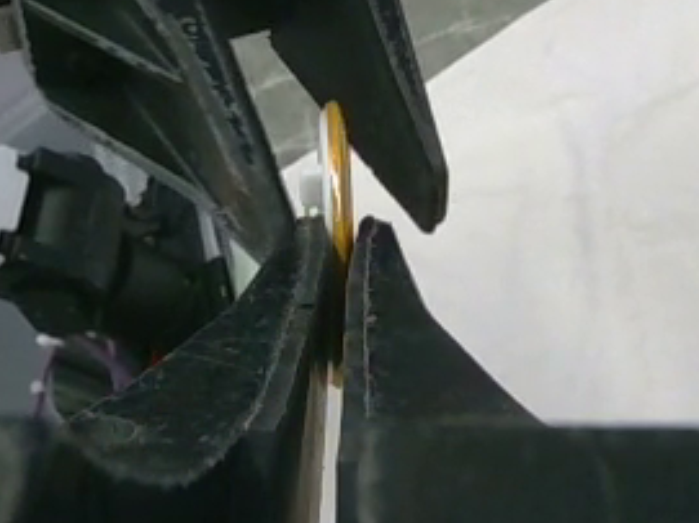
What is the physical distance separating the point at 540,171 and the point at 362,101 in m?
0.373

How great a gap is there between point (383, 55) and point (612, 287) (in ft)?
1.132

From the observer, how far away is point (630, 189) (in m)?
0.510

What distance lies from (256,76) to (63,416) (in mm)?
261

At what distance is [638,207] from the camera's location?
504 mm

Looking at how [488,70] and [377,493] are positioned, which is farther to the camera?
[488,70]

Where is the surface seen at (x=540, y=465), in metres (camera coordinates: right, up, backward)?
(0.006, -0.007, -0.034)

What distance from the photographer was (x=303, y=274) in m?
0.117

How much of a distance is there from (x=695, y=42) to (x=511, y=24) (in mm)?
118

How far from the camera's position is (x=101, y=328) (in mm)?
606

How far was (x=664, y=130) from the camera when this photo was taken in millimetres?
513

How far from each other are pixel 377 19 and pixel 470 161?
403 millimetres

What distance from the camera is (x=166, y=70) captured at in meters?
0.180

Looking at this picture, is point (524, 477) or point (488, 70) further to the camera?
point (488, 70)

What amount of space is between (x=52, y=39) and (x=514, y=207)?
0.372 meters

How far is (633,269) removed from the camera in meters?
0.493

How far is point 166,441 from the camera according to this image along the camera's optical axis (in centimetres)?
7.4

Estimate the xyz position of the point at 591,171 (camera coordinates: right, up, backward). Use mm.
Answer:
(127, 47, -527)

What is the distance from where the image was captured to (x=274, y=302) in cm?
10.8

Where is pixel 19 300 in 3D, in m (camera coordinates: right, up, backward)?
(-0.178, -0.020, -0.560)
